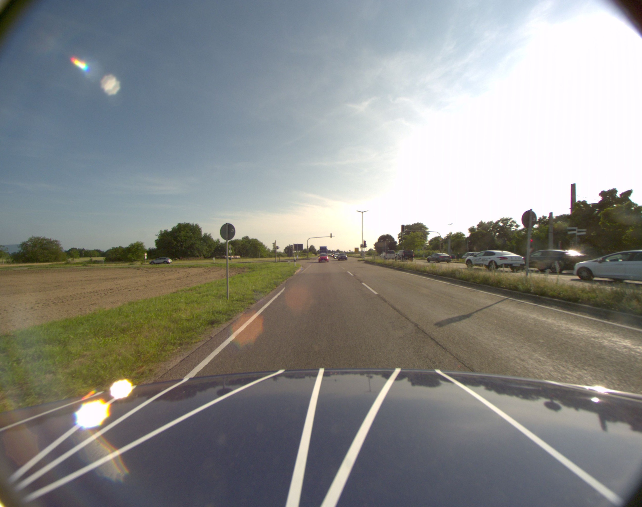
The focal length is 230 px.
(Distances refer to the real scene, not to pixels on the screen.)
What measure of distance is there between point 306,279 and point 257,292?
4.71 metres

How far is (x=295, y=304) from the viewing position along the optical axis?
7414 mm

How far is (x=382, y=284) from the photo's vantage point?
10696mm

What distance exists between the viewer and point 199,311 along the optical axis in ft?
22.0

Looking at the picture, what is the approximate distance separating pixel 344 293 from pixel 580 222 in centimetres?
3203

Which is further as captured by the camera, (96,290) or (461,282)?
(96,290)

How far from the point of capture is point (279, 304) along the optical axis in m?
7.44

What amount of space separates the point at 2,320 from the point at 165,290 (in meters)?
6.24

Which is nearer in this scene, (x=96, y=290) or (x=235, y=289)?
(x=235, y=289)

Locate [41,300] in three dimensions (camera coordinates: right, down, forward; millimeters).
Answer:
(-13801, 2188, 11075)

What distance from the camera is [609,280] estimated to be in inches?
440

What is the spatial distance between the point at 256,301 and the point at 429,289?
6809 mm

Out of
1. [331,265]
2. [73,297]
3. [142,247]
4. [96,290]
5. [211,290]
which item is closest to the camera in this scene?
[211,290]

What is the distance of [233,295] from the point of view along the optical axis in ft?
29.4

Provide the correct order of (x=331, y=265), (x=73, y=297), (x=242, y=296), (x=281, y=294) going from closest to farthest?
(x=242, y=296) < (x=281, y=294) < (x=73, y=297) < (x=331, y=265)

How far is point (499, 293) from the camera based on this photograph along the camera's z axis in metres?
7.45

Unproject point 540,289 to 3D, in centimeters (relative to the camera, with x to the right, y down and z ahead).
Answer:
(644, 98, 665)

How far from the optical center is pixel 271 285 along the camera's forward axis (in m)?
11.2

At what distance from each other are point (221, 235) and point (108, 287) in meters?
13.5

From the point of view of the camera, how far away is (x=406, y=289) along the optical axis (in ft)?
30.0

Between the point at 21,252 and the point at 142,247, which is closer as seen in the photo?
the point at 142,247

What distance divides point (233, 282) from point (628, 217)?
28069 millimetres

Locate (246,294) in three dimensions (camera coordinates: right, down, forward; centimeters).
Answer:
(-312, 157, 926)
